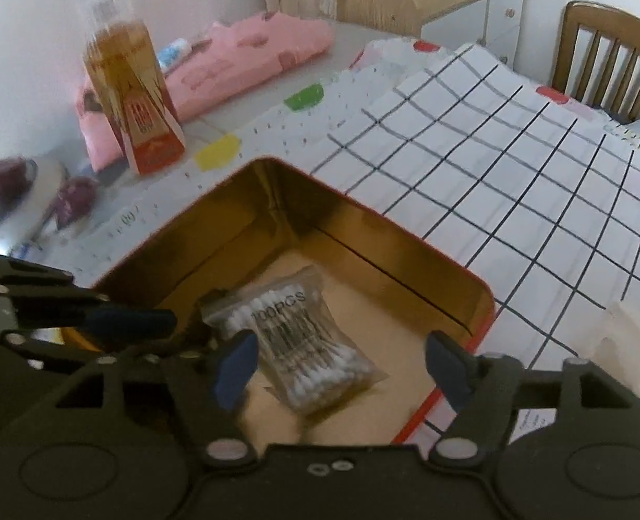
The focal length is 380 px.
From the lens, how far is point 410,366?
22.5cm

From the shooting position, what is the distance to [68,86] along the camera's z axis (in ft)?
1.57

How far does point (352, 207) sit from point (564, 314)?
0.532 feet

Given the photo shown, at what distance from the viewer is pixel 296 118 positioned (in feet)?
1.26

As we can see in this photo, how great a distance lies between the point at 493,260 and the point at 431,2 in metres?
0.52

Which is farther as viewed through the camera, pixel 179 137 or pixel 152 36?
pixel 152 36

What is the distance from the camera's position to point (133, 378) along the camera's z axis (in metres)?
0.08

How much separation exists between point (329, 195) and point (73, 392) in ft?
0.61

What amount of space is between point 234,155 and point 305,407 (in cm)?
25.6

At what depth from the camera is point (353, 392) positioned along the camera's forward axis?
0.22m

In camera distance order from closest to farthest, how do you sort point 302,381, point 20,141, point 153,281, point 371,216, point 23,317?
point 23,317 < point 302,381 < point 371,216 < point 153,281 < point 20,141

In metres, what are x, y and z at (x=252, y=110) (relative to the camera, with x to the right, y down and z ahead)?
(-0.077, -0.165, 0.405)

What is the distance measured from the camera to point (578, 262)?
9.71 inches

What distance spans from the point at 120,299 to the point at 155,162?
0.18 m

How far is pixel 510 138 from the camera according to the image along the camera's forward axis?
0.33 metres

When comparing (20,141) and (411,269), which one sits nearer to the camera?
(411,269)

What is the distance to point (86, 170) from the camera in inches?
15.41

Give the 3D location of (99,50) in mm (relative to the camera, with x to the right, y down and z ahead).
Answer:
(-193, -176, 259)

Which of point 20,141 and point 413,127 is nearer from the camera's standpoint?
point 413,127

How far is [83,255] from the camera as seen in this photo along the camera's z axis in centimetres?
30.9

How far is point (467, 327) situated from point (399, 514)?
0.616ft

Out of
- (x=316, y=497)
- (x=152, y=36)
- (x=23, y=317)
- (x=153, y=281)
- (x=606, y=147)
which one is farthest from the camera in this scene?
(x=152, y=36)

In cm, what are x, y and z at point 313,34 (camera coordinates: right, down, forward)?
(-1.2, -29.5, 45.0)
